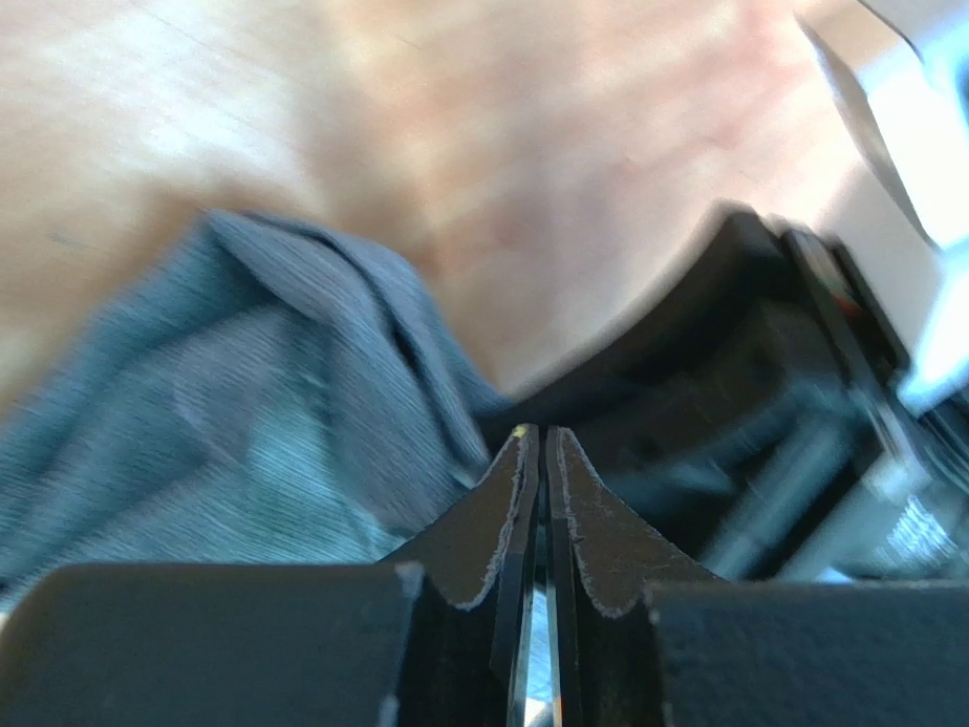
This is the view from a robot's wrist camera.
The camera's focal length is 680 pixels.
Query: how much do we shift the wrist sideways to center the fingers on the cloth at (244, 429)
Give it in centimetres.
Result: 6.5 centimetres left, more or less.
